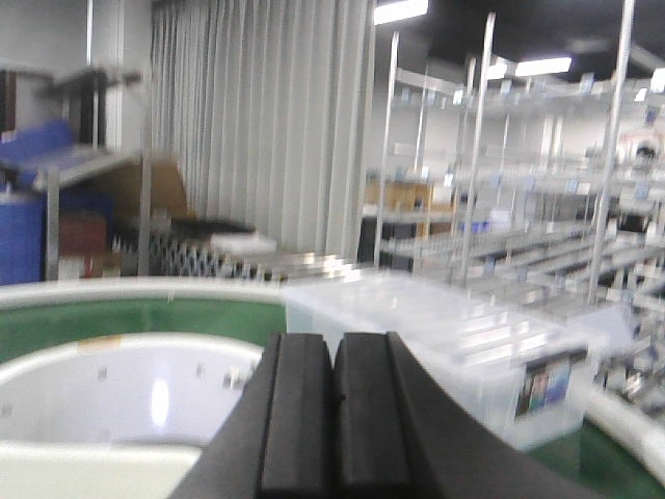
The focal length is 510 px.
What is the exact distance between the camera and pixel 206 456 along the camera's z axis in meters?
0.078

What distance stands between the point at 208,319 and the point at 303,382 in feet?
4.751

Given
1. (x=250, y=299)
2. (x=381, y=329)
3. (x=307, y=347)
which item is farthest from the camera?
(x=250, y=299)

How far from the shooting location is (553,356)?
860 millimetres

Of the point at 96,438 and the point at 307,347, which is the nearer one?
the point at 307,347

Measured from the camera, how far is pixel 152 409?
41.43 inches

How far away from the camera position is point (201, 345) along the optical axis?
3.548 feet

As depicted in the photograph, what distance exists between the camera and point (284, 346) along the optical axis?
10.8cm

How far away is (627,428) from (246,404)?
104.6 cm

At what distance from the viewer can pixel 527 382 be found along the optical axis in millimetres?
830

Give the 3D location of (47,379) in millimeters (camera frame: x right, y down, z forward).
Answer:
(-527, 273, 966)

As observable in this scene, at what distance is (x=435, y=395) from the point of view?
94mm

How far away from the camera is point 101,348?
1.048 m

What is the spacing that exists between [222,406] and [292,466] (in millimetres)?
1065

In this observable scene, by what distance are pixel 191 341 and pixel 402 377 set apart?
106.0cm

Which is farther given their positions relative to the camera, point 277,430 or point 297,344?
point 297,344

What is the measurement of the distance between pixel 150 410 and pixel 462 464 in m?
1.099

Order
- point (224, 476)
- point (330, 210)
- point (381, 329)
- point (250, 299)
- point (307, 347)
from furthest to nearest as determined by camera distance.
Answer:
1. point (330, 210)
2. point (250, 299)
3. point (381, 329)
4. point (307, 347)
5. point (224, 476)

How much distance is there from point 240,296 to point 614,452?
3.742ft

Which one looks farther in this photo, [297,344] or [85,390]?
[85,390]

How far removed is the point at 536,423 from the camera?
0.895m

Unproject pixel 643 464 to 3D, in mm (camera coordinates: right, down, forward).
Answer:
(520, 386, 866)

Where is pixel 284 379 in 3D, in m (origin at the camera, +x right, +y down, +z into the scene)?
(-0.009, 0.028, 0.097)
